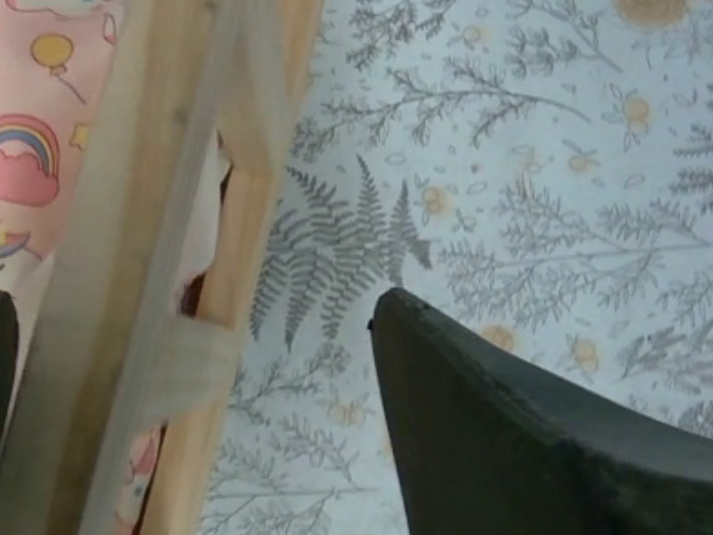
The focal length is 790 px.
distance to the spot at pixel (24, 37) minus distance to the spot at pixel (422, 508) (cm): 11
estimated depth of the spot at pixel (155, 181) (cm): 12
closer one (the spot at pixel (130, 171), the spot at pixel (273, 417)): spot at pixel (130, 171)
